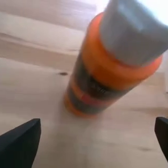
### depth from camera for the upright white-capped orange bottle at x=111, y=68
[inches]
2.6

